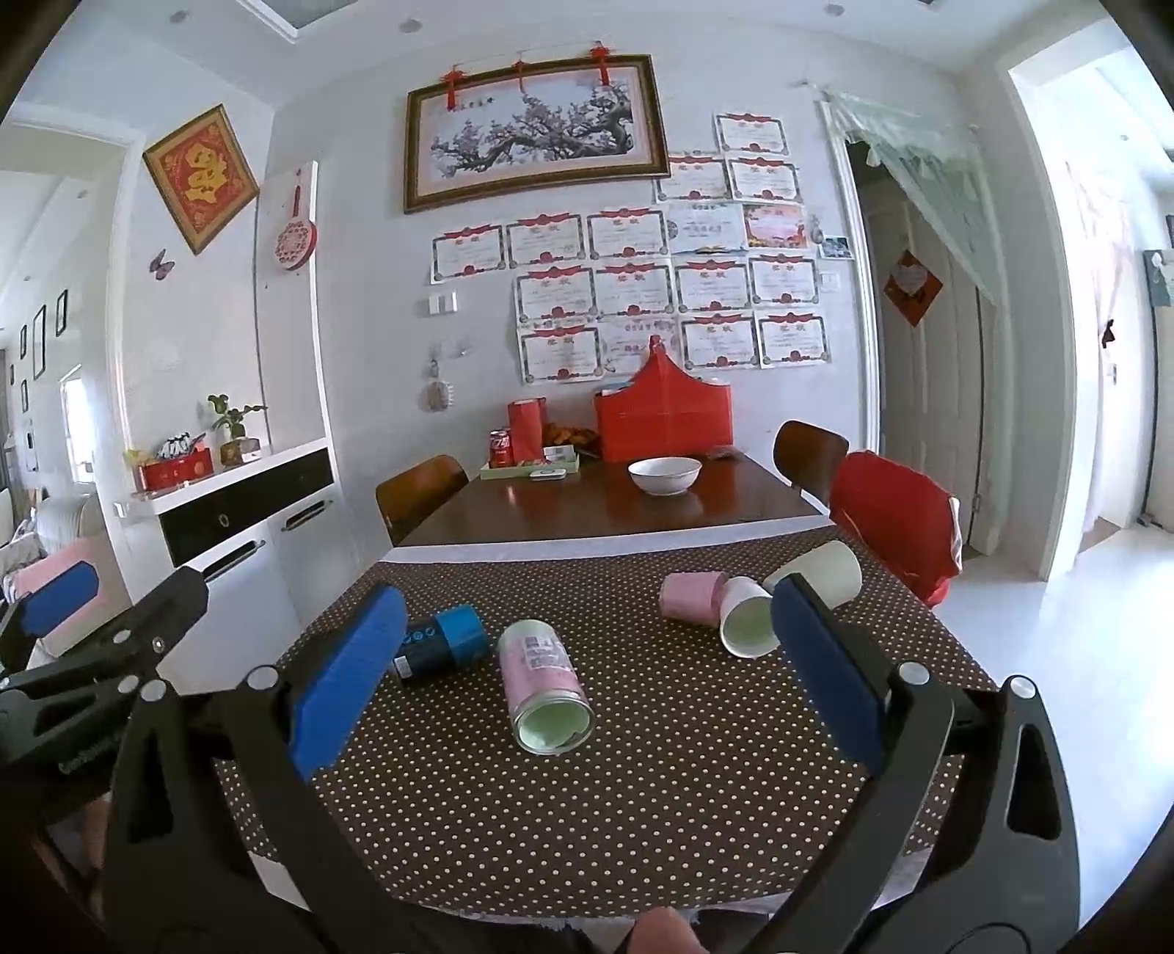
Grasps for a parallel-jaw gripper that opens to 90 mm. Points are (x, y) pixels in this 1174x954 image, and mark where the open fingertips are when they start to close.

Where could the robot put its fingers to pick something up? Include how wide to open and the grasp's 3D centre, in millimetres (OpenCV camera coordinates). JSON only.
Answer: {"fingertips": [[494, 689], [583, 671]], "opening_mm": 86, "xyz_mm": [-47, 214, 385]}

